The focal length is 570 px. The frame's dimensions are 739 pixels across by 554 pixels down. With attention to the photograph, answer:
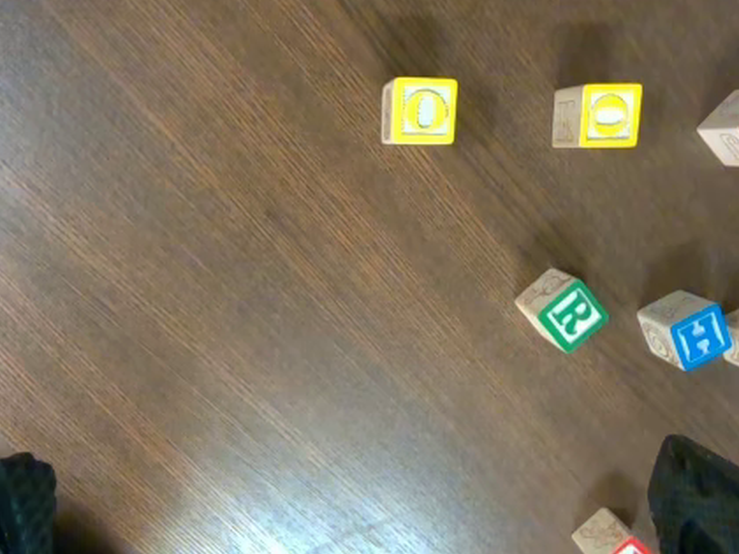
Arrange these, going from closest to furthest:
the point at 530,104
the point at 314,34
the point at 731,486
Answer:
1. the point at 731,486
2. the point at 314,34
3. the point at 530,104

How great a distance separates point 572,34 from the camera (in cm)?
30.6

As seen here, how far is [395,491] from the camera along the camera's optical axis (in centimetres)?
35.0

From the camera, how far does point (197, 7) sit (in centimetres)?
27.6

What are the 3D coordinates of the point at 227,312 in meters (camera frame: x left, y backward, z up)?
(0.078, -0.311, -0.019)

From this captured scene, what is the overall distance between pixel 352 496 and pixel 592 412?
0.16 m

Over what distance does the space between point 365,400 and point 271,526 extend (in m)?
0.10

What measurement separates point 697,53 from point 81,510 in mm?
432

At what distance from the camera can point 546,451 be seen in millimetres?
359

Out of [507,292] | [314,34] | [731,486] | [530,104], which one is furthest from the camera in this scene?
[507,292]

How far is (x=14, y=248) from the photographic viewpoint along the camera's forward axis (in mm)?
287

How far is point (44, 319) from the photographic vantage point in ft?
0.97

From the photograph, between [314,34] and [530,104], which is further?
[530,104]

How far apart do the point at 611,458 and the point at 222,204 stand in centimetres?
28.4

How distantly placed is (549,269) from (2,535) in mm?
302

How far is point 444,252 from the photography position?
32.2cm

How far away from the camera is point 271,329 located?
12.48 inches

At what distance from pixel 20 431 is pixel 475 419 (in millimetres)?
263

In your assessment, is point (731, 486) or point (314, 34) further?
point (314, 34)

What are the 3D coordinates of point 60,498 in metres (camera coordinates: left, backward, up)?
(0.049, -0.087, -0.035)

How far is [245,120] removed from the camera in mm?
291

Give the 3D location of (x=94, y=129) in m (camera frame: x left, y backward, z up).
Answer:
(0.139, -0.280, 0.075)

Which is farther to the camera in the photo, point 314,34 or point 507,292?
point 507,292
